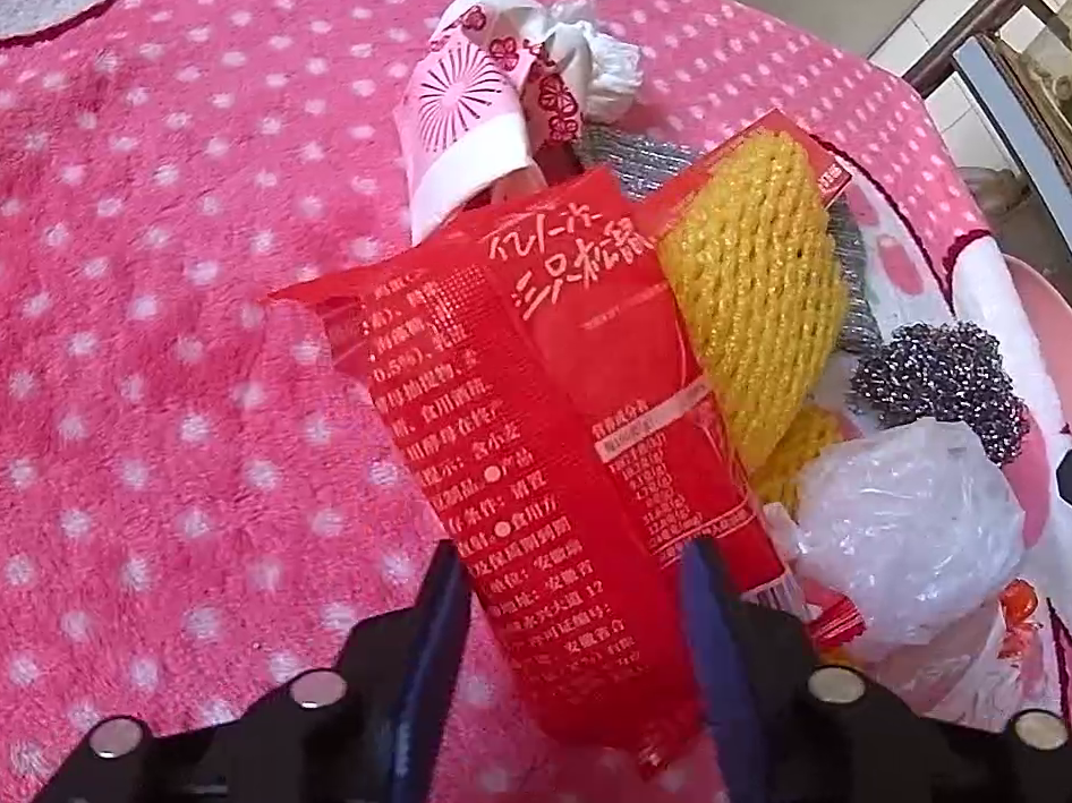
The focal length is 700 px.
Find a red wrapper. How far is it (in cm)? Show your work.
Pixel: (525, 357)
Edge pixels: (453, 539), (706, 382)
Apparent size = √((706 − 453)² + (539 − 382)²) = 298 px
Actual size ≈ 5.2 cm
Depth = focal length × actual size ÷ apparent size = 700 × 5.2 ÷ 298 = 12.2 cm
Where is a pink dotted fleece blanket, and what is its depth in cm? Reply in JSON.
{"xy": [33, 485], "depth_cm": 11.2}
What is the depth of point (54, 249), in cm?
13.4
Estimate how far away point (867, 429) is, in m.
0.23
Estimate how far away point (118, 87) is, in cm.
15.8
